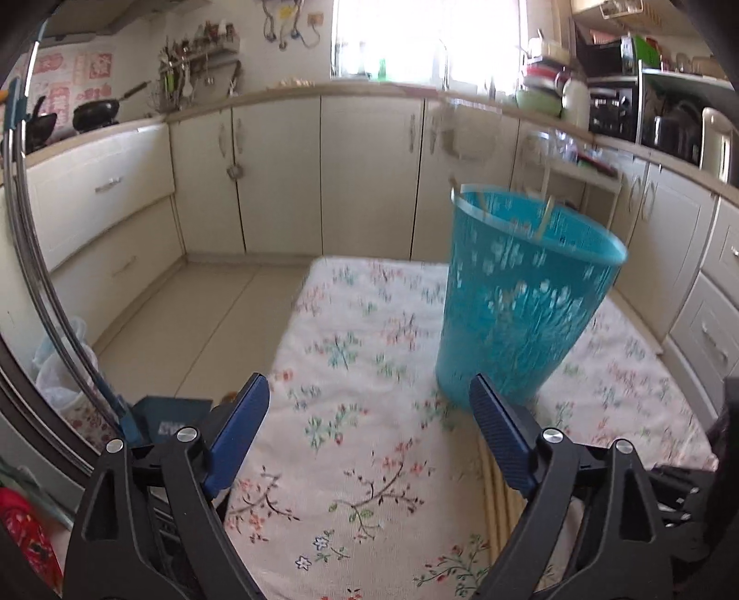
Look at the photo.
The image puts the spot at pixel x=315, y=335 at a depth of 11 inches.
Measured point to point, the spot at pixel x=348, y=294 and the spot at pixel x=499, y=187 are 36 inches apart.
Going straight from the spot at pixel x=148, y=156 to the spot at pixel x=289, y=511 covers 50 inches.
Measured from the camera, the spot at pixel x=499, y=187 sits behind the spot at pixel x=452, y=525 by 32 inches.
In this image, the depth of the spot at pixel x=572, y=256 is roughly 4 inches.
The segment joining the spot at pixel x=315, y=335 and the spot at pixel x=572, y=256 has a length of 9 inches.
